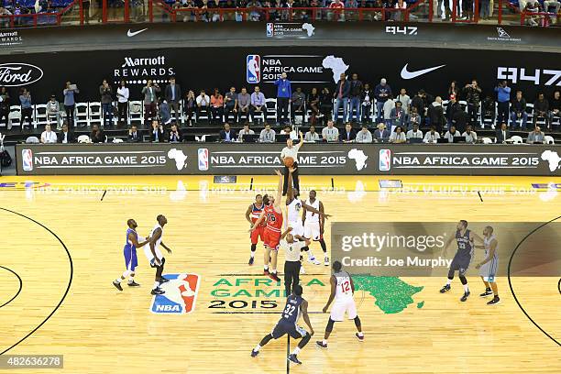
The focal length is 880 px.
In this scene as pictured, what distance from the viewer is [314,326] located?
17938mm

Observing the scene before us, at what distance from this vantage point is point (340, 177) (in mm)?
28203

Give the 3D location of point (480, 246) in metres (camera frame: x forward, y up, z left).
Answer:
(18.75, -1.25, -4.25)

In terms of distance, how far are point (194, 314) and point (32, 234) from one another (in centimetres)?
679

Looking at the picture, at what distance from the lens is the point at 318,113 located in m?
31.1

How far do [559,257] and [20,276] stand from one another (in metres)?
12.8

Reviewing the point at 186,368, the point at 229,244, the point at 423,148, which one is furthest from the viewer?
the point at 423,148

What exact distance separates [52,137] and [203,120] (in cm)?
553

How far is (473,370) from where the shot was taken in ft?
53.2

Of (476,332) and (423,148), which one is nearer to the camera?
(476,332)

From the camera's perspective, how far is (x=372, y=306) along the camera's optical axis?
18.8 metres

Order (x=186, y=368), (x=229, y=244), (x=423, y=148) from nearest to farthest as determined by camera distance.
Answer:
(x=186, y=368)
(x=229, y=244)
(x=423, y=148)

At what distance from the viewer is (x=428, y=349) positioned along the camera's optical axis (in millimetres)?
17000

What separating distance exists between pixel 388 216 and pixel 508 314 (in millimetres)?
6208

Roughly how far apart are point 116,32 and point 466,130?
1248cm

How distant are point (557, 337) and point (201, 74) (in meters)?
18.3

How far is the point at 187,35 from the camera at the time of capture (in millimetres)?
30938

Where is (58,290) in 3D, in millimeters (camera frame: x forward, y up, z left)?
(19688, -2296, 4948)

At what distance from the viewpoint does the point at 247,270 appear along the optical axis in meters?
20.7

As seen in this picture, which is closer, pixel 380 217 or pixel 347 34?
pixel 380 217

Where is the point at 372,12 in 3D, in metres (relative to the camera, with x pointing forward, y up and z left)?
(30.69, 6.06, -3.20)

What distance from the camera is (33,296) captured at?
1936cm
